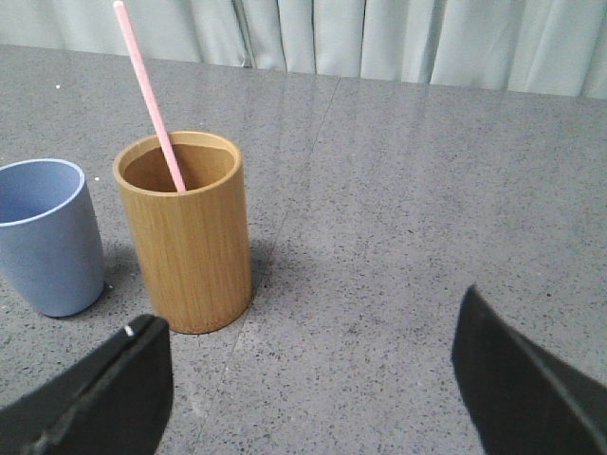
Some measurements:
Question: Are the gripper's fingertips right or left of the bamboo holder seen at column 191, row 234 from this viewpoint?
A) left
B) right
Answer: B) right

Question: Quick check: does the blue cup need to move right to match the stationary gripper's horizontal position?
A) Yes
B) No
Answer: A) Yes

